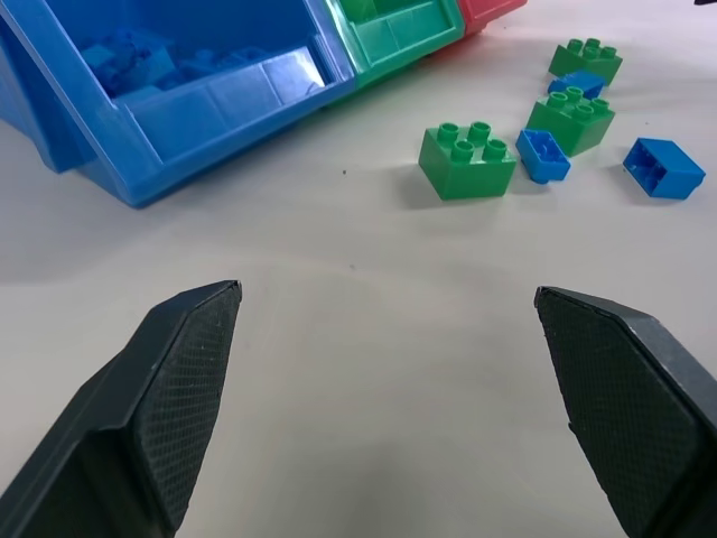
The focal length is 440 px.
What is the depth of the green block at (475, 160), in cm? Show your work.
Physical span ~ 4.4 cm
Endpoints: (419, 162), (515, 159)
Apparent span = sqrt((515 - 419)**2 + (162 - 159)**2) = 96 px
Depth = focal length * physical span / apparent span = 440 * 4.4 / 96 = 20.2 cm
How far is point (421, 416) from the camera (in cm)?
11.7
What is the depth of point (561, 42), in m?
0.363
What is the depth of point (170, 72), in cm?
21.5
